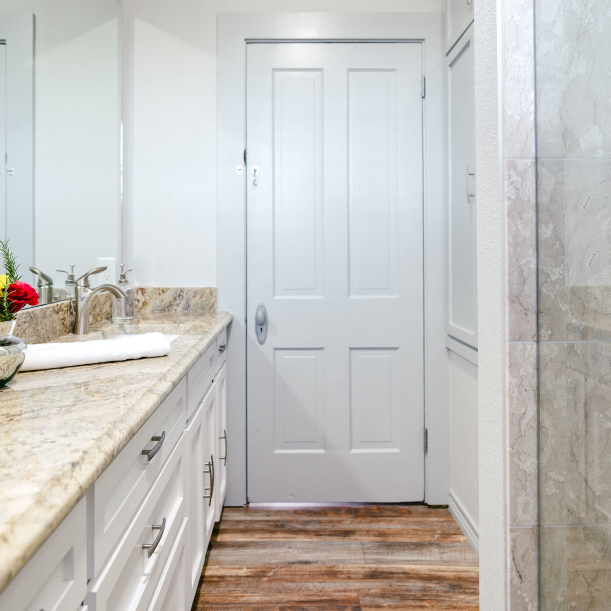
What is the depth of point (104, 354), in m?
1.34
